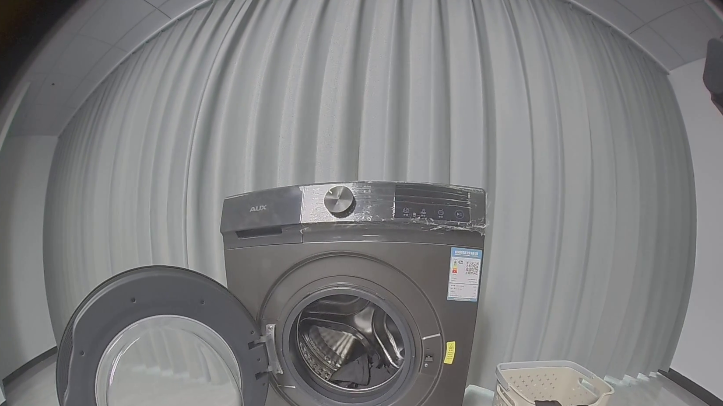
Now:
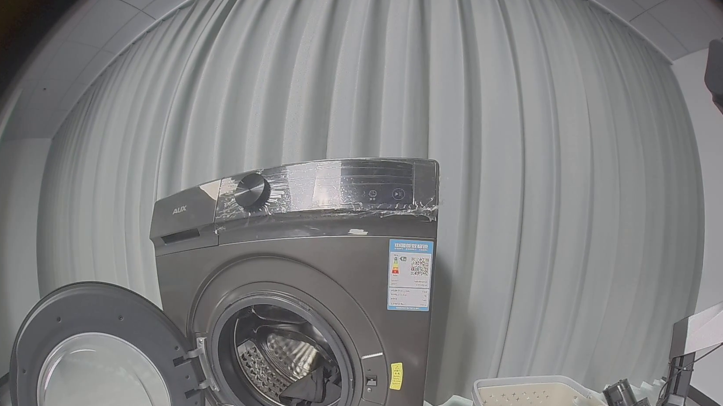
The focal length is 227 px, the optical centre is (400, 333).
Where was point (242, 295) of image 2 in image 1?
[320, 286]
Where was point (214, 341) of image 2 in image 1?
[287, 327]
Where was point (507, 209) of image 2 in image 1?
[519, 217]
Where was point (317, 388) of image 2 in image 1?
[364, 372]
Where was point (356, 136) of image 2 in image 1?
[389, 148]
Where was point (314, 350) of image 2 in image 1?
[354, 341]
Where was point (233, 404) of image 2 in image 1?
[295, 385]
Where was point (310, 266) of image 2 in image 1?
[387, 265]
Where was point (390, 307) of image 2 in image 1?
[449, 297]
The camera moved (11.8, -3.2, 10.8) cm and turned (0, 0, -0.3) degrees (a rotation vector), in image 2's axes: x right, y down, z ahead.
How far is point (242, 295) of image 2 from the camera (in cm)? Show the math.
Same point in image 1: (320, 286)
Lens distortion: too large to triangulate
Depth by eye ≈ 36.0 cm
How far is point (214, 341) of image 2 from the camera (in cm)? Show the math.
Same point in image 1: (287, 327)
Lens distortion: too large to triangulate
Depth by eye ≈ 38.7 cm
